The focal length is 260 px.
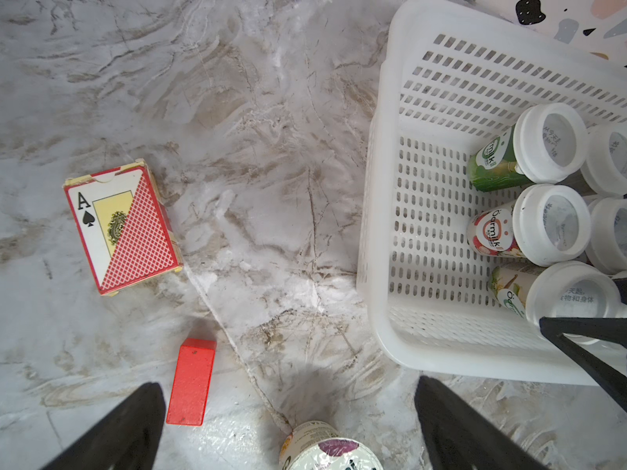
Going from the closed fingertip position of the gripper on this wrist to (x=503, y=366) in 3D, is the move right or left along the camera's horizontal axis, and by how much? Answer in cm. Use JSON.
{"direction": "right", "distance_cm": 14.0}

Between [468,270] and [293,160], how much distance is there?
0.760 ft

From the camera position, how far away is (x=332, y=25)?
1.035 ft

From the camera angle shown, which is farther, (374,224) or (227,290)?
(227,290)

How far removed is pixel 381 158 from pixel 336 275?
0.129 meters

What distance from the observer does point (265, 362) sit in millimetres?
245

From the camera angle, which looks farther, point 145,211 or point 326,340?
point 326,340

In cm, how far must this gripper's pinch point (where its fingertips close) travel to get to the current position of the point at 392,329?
10.1

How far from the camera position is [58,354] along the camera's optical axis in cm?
19.7

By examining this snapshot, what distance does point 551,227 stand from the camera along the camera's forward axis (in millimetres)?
251

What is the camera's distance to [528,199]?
0.828 feet

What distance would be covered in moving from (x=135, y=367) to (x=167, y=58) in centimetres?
27.6

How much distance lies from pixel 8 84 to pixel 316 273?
12.63 inches

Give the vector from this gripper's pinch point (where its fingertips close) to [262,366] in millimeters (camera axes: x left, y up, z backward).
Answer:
(41, -63, -150)

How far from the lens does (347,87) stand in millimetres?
311

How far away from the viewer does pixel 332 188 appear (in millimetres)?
289

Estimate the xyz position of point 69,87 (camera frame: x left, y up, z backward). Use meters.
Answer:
(0.224, 0.127, -0.226)

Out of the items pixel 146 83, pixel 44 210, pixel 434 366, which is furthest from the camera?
pixel 146 83

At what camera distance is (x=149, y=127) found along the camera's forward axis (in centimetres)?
24.2

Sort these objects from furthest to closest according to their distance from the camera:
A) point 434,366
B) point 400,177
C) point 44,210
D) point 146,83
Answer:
point 400,177 > point 146,83 > point 44,210 > point 434,366

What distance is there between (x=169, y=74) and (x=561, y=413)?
1.873 feet

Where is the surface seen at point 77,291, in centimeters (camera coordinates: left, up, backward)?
(20.3, -4.5, -20.7)

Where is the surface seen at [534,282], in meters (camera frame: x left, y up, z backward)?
(-0.193, -0.039, -0.249)

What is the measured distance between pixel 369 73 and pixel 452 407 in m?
0.332

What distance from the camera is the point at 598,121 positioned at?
30.7cm

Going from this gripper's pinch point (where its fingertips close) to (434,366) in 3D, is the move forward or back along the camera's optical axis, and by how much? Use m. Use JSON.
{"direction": "forward", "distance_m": 0.087}

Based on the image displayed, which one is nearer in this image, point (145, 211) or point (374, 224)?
point (374, 224)
